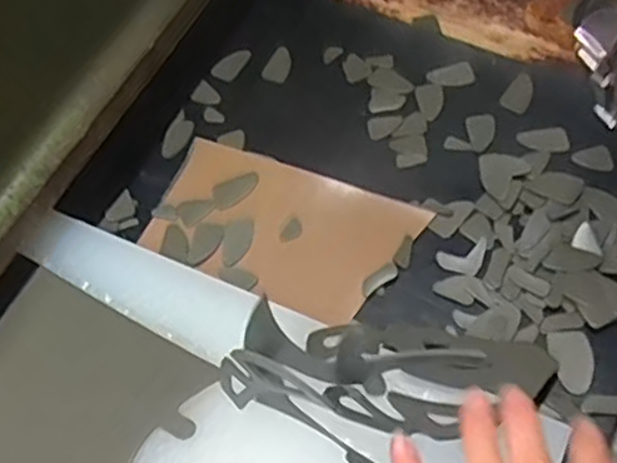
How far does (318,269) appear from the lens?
0.519 m

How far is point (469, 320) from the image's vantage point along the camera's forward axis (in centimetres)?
49.0

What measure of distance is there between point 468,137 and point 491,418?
296mm

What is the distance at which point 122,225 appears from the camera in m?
0.549

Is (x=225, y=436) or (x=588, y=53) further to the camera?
(x=225, y=436)

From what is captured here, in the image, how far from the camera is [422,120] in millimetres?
582

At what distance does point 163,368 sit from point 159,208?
0.499ft

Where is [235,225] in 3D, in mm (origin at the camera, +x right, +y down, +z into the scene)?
(-54, -4, 541)

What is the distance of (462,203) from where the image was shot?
1.765ft

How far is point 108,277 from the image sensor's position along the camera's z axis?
486 mm

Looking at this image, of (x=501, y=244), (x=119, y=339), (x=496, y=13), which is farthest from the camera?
(x=496, y=13)

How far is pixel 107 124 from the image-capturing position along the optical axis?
0.504 meters

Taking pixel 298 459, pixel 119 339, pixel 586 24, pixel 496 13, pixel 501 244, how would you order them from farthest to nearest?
pixel 496 13 > pixel 501 244 > pixel 119 339 > pixel 298 459 > pixel 586 24

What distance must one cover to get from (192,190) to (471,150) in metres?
0.216

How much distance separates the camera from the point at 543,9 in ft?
2.094

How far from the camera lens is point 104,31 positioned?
0.491 metres

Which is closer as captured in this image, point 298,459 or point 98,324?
point 298,459

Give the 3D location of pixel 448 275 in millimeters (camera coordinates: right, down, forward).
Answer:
(97, 31, 510)

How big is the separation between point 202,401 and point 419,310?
0.161 metres

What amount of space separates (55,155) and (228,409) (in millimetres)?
198

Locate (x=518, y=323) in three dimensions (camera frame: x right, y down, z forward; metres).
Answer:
(0.138, 0.061, 0.484)

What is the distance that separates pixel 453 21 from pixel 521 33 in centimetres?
5.8

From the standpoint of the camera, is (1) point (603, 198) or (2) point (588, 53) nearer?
(2) point (588, 53)
